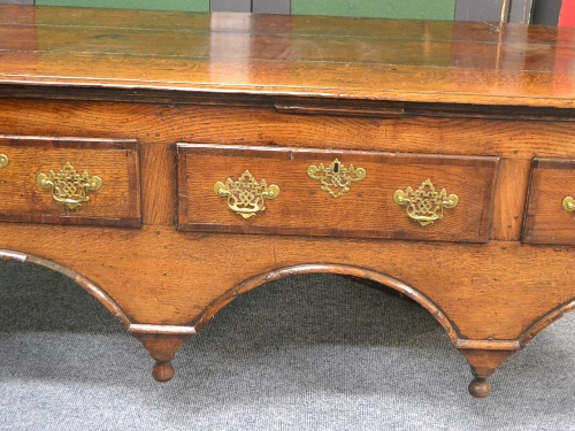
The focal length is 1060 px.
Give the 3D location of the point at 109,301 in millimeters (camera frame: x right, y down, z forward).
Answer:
(-371, 180, 2220)

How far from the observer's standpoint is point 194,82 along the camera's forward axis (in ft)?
6.56

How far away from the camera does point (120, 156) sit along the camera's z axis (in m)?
2.08

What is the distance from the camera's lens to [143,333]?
2.24 metres

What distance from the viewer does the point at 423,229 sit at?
2.09m

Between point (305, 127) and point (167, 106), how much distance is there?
27 centimetres

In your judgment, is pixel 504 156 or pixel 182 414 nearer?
pixel 504 156

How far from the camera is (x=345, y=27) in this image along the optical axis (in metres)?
2.52

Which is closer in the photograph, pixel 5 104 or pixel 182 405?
pixel 5 104

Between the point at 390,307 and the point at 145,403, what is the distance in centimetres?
81

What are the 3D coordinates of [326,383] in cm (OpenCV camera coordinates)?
(9, 41, 256)

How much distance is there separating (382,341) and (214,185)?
2.89 feet

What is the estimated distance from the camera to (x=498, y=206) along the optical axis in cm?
207

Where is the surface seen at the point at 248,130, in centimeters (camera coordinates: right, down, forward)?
(-7, -16, 204)

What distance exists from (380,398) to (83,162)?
92cm

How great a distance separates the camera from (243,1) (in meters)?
3.00

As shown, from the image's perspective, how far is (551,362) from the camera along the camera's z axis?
2672mm

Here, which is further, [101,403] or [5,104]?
[101,403]

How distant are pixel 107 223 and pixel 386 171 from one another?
57cm

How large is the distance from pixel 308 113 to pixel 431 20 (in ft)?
2.86

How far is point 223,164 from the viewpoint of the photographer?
81.2 inches
